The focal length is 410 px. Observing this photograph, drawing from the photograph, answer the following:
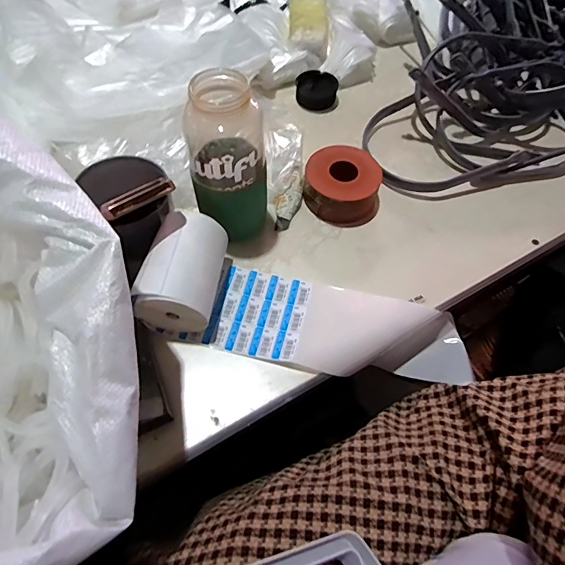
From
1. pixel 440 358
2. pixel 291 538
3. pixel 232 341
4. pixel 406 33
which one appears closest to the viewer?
pixel 291 538

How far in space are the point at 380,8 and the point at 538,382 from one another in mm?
677

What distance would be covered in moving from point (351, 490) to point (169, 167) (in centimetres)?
43.0

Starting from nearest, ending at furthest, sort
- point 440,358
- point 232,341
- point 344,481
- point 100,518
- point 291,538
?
point 100,518 < point 291,538 < point 344,481 < point 232,341 < point 440,358

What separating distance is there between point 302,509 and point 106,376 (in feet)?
0.63

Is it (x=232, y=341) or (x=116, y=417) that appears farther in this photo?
(x=232, y=341)

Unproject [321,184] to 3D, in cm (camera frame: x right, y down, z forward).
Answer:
(4.9, -12.4, 51.9)

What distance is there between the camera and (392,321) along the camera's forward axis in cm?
47.5

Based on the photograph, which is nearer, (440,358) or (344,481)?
(344,481)

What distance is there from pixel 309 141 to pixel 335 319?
1.020ft

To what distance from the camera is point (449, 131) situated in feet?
2.14

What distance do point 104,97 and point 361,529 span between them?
0.61 meters

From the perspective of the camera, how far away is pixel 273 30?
2.303 feet

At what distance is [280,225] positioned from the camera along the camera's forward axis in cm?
54.2

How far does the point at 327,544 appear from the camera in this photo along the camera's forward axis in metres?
0.30

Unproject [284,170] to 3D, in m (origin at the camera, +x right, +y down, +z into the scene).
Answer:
(0.003, -0.154, 0.562)

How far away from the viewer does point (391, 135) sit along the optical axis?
645 mm

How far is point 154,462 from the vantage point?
0.40m

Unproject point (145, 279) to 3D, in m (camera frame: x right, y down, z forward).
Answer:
(-0.136, -0.003, 0.407)

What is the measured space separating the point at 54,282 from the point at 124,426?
0.393 ft

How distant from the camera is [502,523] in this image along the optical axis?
344 millimetres

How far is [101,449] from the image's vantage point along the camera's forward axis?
260 mm

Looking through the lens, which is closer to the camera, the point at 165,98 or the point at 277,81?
the point at 165,98
